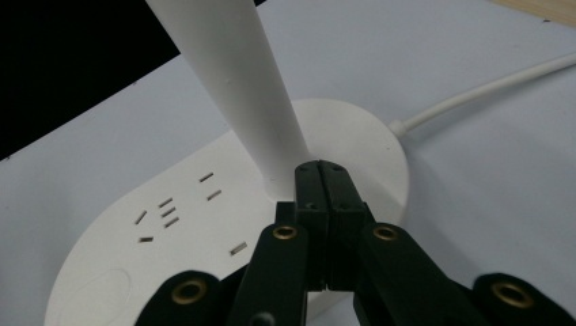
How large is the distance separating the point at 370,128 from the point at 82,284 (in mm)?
157

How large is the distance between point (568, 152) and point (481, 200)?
0.159 ft

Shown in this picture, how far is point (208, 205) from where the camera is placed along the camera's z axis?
144 mm

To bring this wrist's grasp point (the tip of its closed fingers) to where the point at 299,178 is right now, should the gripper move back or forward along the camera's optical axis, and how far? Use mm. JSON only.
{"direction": "back", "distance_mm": 23}

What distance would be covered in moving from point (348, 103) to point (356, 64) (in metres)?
0.076

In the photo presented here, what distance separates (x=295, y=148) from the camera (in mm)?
96

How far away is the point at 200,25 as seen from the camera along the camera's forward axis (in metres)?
0.065

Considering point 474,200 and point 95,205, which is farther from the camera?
point 95,205

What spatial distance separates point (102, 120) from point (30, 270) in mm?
133

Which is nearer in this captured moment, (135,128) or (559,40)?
(559,40)

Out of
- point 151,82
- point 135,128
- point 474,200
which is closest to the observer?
point 474,200

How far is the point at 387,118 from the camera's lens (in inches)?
7.25

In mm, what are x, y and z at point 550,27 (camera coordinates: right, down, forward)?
(168, -86, 188)

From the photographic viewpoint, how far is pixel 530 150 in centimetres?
14.8

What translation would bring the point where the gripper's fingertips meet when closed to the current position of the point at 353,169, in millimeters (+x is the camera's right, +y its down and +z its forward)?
(21, -4, 22)

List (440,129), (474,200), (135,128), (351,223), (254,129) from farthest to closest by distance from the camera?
(135,128) → (440,129) → (474,200) → (254,129) → (351,223)

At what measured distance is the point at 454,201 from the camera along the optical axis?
14.5 centimetres

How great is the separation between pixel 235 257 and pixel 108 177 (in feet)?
0.500

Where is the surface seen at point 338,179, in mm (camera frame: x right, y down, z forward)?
(15, 5, 89)

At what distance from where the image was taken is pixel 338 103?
160mm

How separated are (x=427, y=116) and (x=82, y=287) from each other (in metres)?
0.194

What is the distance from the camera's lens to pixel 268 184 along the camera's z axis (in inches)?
4.73

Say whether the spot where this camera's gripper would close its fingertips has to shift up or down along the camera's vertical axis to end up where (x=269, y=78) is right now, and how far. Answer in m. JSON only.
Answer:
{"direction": "up", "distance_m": 0.031}

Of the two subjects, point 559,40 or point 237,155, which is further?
point 559,40

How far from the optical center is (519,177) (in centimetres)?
14.2

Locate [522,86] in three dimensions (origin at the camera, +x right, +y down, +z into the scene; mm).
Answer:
(136, -44, 170)

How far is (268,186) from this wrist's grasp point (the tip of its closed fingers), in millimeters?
25
